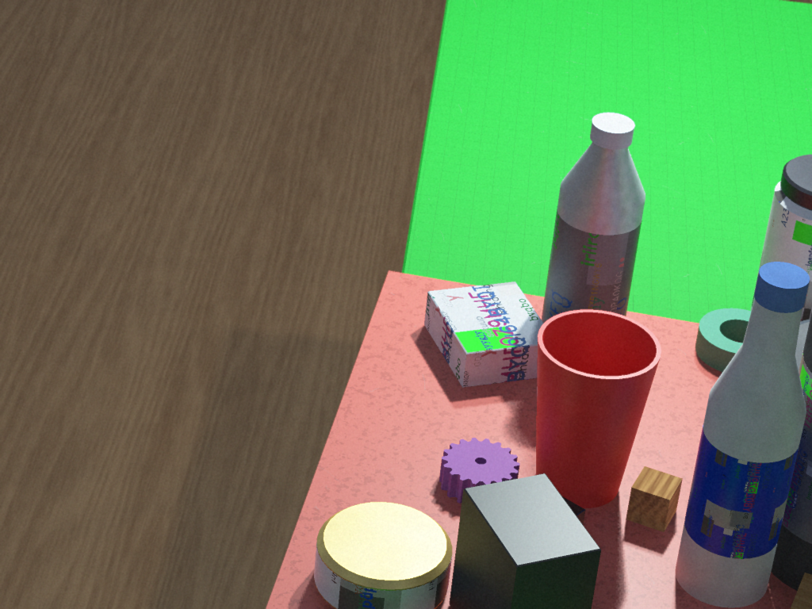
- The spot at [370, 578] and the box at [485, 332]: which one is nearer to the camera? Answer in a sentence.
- Looking at the spot at [370, 578] and the box at [485, 332], the camera sits closer to the spot at [370, 578].
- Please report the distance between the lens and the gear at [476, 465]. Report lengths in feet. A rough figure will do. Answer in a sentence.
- The range from the camera to the gear at [476, 465] is 5 ft.
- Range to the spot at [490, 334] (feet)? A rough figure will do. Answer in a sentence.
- Measured from the camera, the spot at [490, 334] is 5 ft away.
